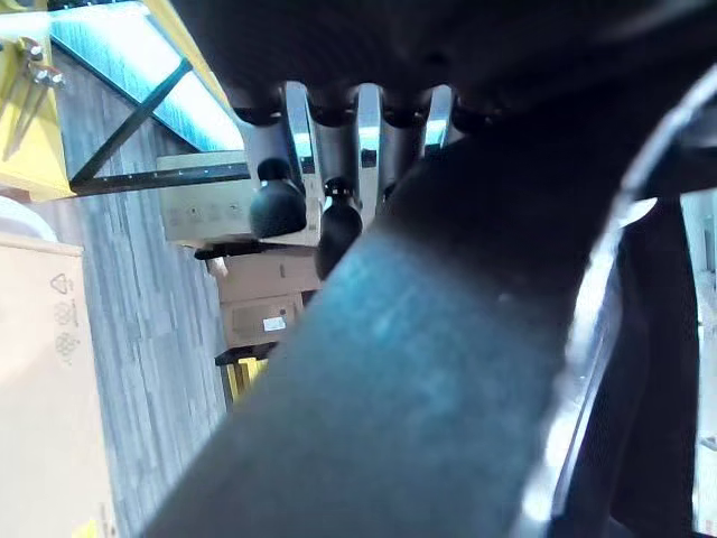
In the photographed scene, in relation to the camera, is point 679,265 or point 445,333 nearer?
point 445,333

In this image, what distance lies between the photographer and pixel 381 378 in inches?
2.19

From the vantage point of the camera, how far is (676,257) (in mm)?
137

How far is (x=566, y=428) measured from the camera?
5.0 centimetres

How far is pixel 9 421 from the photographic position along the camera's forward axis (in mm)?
278

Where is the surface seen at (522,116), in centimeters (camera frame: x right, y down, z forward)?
(2.6, -3.0, 6.0)

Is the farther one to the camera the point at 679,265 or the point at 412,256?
the point at 679,265

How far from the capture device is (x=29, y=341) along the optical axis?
1.009ft

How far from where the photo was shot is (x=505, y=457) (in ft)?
0.16

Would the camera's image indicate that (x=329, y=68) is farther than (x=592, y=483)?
No

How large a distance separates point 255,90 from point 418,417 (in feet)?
0.24

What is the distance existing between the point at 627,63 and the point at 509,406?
0.05 metres

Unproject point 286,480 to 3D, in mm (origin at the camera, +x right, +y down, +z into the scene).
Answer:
(-12, 29, 53)

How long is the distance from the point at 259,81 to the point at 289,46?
0.49 inches

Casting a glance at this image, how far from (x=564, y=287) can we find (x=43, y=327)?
1.412 feet

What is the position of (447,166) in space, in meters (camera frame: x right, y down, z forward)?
(0.014, -0.022, 0.063)

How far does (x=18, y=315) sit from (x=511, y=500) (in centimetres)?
40.6

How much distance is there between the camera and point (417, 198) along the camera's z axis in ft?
0.20

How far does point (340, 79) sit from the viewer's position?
0.07m

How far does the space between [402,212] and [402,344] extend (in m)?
0.02

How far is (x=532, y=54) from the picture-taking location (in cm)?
5.1
